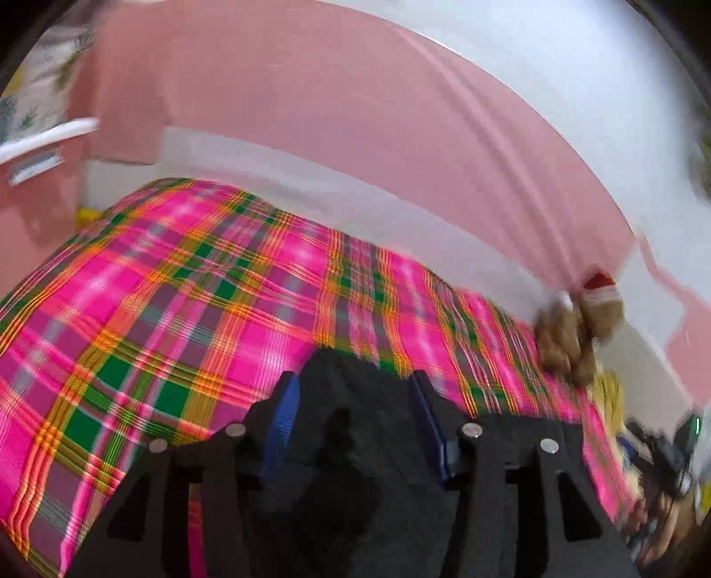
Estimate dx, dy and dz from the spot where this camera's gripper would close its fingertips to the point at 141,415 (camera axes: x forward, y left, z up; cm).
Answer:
(5.6, 19.8, -6.9)

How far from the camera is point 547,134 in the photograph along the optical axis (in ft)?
1.73

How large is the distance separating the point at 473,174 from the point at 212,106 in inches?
28.44

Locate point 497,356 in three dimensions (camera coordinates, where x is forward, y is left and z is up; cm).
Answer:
(64.0, -38.5, -13.6)

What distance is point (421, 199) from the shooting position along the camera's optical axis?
2.211 feet

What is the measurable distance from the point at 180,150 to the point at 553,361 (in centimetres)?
126.0

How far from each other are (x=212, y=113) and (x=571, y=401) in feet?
4.52

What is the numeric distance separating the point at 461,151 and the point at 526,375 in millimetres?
629

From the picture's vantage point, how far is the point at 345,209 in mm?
692

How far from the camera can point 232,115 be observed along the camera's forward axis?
0.53 meters

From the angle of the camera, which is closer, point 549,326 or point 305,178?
point 305,178

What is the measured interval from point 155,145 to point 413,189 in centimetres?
76.2

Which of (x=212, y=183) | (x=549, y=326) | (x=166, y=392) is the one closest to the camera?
(x=166, y=392)

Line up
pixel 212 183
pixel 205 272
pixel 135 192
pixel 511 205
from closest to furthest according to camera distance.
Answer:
1. pixel 205 272
2. pixel 135 192
3. pixel 212 183
4. pixel 511 205

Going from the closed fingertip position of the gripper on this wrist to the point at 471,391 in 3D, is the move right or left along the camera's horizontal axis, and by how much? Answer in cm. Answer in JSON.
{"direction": "right", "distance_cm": 22.8}

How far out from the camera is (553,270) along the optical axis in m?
0.78

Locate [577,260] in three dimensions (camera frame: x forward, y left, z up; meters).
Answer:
(0.749, -0.843, 0.164)

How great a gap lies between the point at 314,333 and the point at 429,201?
49.6cm

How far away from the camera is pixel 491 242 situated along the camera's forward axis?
0.74 m

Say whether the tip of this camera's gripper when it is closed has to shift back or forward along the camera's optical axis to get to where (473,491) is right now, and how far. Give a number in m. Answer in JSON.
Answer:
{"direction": "back", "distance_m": 0.080}

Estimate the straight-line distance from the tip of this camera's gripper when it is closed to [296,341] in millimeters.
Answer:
257

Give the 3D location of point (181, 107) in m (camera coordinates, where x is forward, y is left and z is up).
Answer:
(0.493, 0.468, 0.541)

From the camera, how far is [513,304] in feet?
2.83

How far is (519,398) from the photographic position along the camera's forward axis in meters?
0.53

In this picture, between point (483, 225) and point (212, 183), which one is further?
point (483, 225)

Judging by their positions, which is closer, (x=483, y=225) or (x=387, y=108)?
(x=387, y=108)

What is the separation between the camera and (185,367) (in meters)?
0.26
